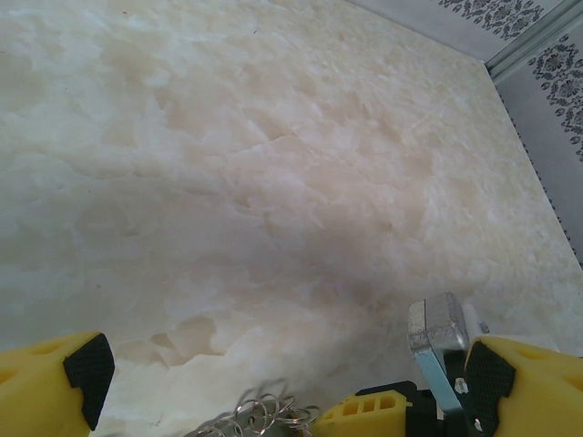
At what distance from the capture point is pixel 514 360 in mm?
76

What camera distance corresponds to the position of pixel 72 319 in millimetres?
195

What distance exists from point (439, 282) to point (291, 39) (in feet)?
1.000

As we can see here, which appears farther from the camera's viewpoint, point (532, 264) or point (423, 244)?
point (532, 264)

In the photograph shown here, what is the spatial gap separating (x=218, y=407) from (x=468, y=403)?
0.455 ft

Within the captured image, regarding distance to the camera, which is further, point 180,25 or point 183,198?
point 180,25

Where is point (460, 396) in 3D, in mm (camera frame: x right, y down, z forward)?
(73, 73, 147)

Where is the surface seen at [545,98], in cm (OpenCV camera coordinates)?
(48.2, -22.8, 65.8)

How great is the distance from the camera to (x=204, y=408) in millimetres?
210

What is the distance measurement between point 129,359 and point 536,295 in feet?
1.512

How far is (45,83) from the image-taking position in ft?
0.788

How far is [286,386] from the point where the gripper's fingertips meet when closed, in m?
0.164

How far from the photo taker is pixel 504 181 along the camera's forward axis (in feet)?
1.687

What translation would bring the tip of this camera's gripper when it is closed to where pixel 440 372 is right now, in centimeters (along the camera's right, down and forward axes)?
(6.5, 3.0, 5.6)

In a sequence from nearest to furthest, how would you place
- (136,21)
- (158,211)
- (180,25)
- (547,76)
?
(158,211) < (136,21) < (180,25) < (547,76)

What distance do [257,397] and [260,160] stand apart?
18.2cm

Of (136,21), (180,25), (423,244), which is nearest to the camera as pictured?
(136,21)

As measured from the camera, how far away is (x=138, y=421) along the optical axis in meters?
0.191

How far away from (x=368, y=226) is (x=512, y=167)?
1.164 feet

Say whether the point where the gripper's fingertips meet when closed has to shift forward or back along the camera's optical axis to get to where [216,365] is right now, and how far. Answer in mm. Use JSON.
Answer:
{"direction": "forward", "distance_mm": 129}

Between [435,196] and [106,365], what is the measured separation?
39.5 cm

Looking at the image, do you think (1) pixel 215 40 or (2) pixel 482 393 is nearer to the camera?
(2) pixel 482 393

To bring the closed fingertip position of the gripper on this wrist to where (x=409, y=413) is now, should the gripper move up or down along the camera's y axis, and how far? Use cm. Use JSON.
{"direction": "down", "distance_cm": 7.0}

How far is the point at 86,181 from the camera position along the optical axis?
0.749 feet

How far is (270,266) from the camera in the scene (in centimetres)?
26.9

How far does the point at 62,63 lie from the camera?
9.92 inches

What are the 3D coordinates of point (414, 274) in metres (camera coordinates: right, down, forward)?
(0.123, 0.051, 0.343)
